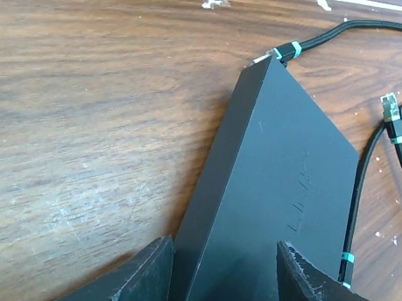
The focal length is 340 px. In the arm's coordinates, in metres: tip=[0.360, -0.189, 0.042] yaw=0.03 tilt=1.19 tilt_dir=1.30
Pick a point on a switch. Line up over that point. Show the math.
Switch: pixel (266, 198)
Going straight down, the gripper lands at: (226, 247)
Gap right in the picture ≈ 0.023 m
Gap up in the picture ≈ 0.025 m
Picture right, in the arm's axes = (cos(yaw), sin(yaw)) = (cos(0.03), sin(0.03)) = (1.000, 0.030)
Picture up, in the arm's axes = (-sin(yaw), cos(yaw)) = (-0.030, 1.000)
Move = gap right * picture right + gap up * picture up = 0.023 * (1.000, 0.030) + 0.025 * (-0.030, 1.000) = (0.022, 0.026) m
Target = tip + move = (0.360, -0.189) + (0.022, 0.026) = (0.382, -0.163) m
Distance to move = sqrt(0.022^2 + 0.026^2) = 0.034 m
Lined up already (within 0.02 m)? 0.034 >= 0.02, so no
